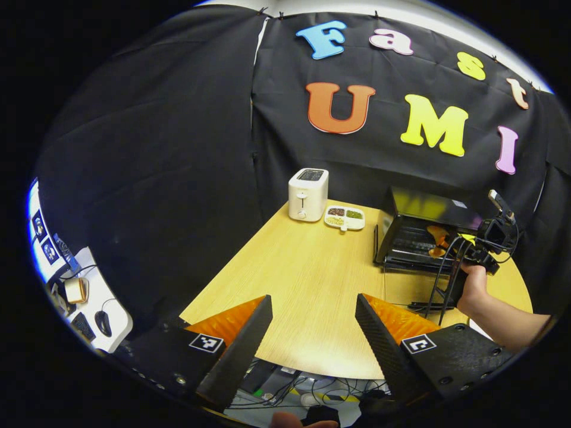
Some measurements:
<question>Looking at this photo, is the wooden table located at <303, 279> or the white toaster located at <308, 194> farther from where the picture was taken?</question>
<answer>white toaster</answer>
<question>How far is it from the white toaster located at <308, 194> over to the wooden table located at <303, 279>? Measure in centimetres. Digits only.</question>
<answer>30.7</answer>
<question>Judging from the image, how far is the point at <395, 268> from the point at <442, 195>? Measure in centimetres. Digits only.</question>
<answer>56.7</answer>
